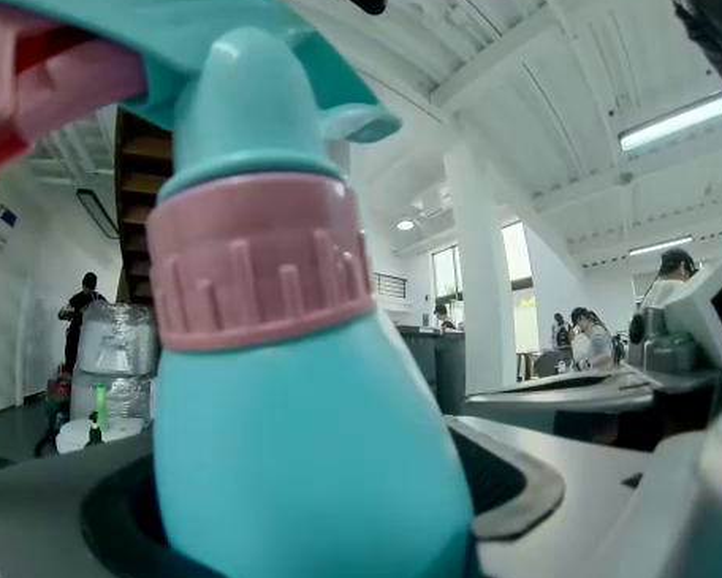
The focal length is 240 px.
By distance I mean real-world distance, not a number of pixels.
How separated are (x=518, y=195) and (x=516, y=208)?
18.0cm

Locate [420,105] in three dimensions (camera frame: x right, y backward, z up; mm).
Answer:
(414, -1389, 1234)

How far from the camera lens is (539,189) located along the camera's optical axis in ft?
8.34

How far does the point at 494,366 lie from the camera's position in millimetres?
1217

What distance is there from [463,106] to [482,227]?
111.9 cm

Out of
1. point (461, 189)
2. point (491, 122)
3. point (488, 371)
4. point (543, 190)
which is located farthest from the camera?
point (543, 190)

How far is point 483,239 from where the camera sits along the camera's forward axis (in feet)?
4.49

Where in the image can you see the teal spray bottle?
(292, 426)

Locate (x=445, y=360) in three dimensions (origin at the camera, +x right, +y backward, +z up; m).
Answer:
(0.603, -1.602, -0.496)

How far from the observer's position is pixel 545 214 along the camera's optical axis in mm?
2906

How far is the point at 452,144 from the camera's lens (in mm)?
1609

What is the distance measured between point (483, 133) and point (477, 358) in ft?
6.36

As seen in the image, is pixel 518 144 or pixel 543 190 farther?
pixel 543 190

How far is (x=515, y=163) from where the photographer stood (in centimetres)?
219.2

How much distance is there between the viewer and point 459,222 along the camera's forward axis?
4.985 ft

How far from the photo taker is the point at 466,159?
5.046 ft

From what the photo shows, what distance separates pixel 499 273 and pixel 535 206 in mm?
2259
